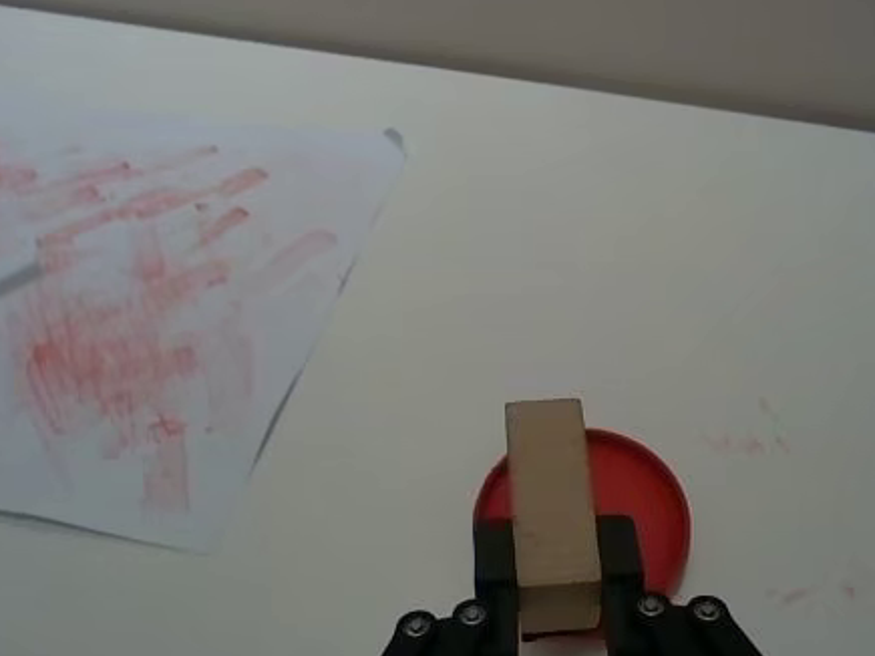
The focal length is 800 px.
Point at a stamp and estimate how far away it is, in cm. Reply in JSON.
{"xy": [552, 508], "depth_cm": 17.0}
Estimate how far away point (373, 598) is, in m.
0.233
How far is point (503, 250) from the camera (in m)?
0.316
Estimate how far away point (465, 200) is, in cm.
33.3
